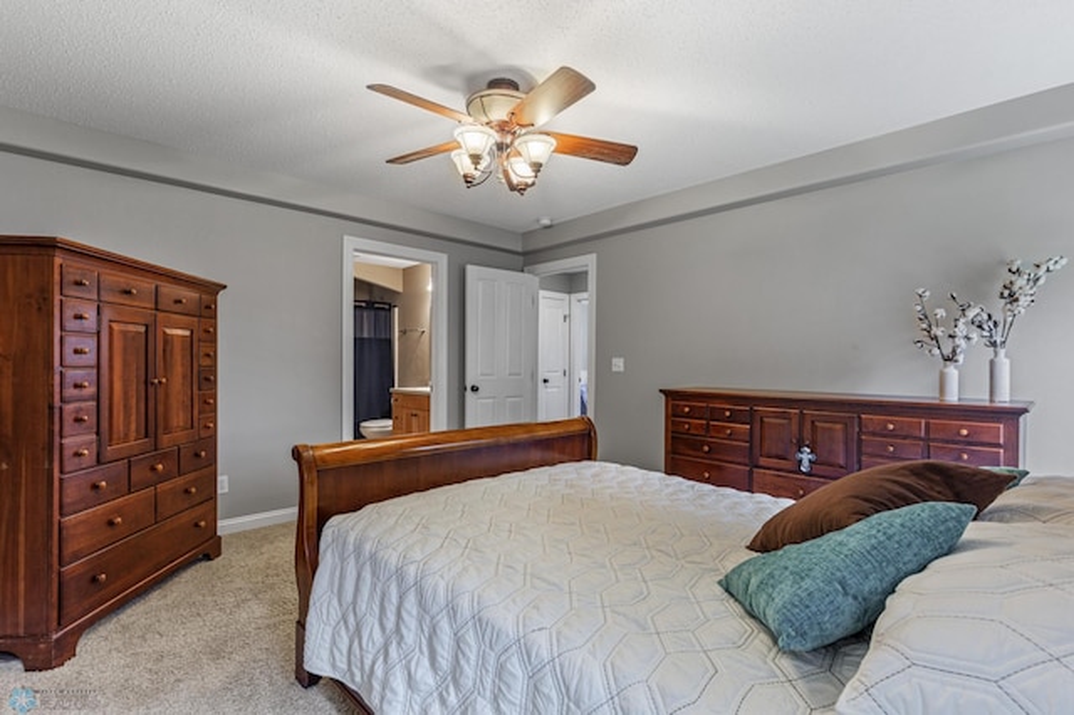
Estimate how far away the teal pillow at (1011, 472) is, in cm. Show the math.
Edge pixels: (983, 468), (1029, 473)
True size ≈ 13.3 cm
Apparent size = √((1029 - 983)² + (473 - 468)²) = 46 px
Focal length ≈ 510 px
Distance = focal length · true size / apparent size = 510 · 13.3 / 46 = 147.5 cm
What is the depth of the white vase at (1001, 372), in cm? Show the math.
Edge pixels: (999, 348), (999, 403)
True size ≈ 26.8 cm
Apparent size = 403 - 348 = 55 px
Distance = focal length · true size / apparent size = 510 · 26.8 / 55 = 248.5 cm
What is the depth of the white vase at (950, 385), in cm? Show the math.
Edge pixels: (949, 363), (948, 402)
True size ≈ 19.7 cm
Apparent size = √((949 - 948)² + (402 - 363)²) = 39 px
Distance = focal length · true size / apparent size = 510 · 19.7 / 39 = 257.6 cm
